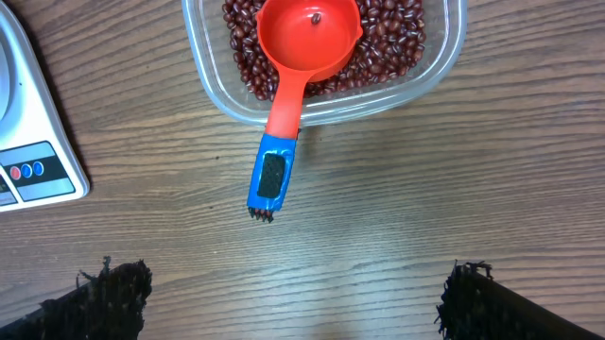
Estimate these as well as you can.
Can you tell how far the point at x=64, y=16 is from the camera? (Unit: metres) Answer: around 0.274 metres
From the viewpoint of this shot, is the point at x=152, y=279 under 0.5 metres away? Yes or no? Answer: yes
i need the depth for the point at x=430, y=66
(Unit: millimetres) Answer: around 180 millimetres
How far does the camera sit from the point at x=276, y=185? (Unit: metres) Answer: around 0.186 metres
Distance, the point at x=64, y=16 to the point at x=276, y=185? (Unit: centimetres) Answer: around 26.2 centimetres
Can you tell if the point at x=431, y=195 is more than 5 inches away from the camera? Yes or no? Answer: yes
